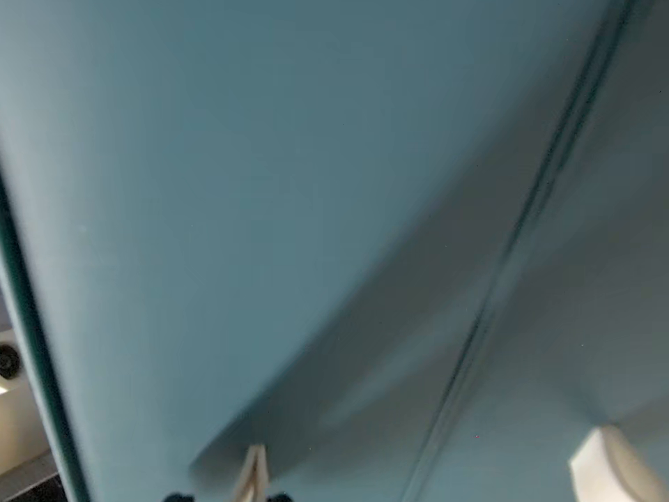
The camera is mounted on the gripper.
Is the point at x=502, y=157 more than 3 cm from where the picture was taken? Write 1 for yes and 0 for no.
1

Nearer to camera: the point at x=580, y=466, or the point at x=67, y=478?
The point at x=67, y=478

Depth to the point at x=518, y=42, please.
Approx. 5.9 cm

